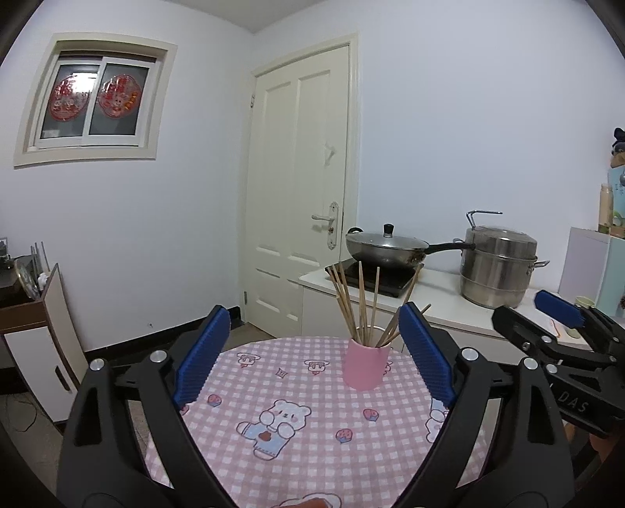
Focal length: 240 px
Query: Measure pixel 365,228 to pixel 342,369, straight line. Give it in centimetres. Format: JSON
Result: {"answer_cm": 83}
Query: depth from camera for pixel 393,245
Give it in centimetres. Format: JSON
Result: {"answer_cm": 85}
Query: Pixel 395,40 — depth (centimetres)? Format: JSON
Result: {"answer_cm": 90}
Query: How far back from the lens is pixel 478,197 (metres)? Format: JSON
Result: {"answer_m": 0.84}
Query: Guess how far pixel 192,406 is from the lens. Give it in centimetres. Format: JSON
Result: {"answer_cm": 30}
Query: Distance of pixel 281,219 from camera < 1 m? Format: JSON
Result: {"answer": false}
